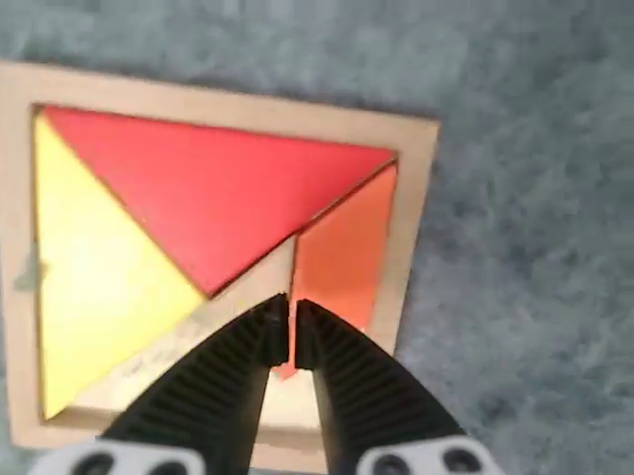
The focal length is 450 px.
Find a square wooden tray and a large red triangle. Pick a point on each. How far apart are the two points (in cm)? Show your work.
Square wooden tray: pixel (415, 198), depth ≈ 13.0 cm
Large red triangle: pixel (228, 188), depth ≈ 12.6 cm
Gap in the image plane ≈ 5.4 cm
Depth gap = 13.0 − 12.6 = 0.4 cm
Distance = √(gap in the image plane² + depth gap²) = √(5.4² + 0.4²) = 5.4 cm
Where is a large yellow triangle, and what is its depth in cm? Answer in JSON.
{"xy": [89, 266], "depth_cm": 13.2}
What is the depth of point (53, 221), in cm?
12.7
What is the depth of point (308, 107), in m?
0.122
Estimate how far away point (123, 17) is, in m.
0.123
